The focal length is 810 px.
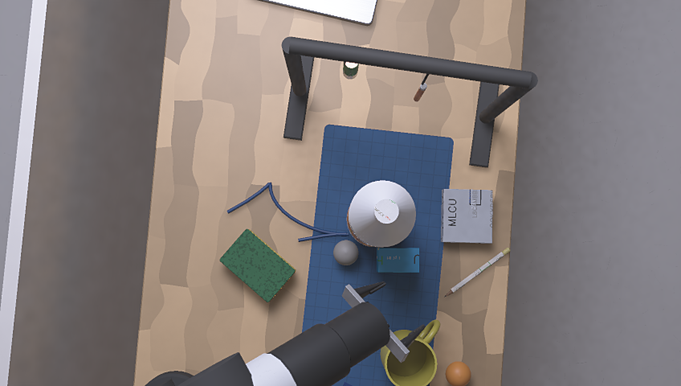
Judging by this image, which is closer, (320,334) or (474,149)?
(320,334)

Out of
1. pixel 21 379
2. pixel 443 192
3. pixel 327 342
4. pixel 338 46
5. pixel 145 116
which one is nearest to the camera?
pixel 327 342

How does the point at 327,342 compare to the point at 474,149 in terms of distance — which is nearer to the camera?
the point at 327,342

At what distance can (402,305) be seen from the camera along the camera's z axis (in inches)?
51.13

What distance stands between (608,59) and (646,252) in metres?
0.523

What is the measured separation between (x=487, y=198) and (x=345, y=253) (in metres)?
0.240

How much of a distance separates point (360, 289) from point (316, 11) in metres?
0.559

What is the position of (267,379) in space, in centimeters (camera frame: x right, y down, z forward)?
(-7.3, 18.4, 80.4)

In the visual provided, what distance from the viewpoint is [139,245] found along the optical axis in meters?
1.781

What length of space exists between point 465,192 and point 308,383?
1.795 ft

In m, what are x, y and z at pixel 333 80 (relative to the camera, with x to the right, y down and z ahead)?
(-0.011, -0.183, 1.323)

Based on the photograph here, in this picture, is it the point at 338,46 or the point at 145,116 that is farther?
the point at 145,116

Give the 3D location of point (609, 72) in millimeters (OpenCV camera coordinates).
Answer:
(722, -323, 2188)

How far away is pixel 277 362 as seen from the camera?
82.0 centimetres

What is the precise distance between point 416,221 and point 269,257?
0.242m

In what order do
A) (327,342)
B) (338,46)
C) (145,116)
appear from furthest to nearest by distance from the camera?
(145,116), (338,46), (327,342)

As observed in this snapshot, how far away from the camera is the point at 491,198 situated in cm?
128.3

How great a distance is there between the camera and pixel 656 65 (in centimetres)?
219.1

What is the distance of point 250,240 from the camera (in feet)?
4.159

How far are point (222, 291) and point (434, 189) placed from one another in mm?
377

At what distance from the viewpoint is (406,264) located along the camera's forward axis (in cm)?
124.8

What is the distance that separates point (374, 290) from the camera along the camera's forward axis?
3.118ft

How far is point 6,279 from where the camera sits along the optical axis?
1.106 meters
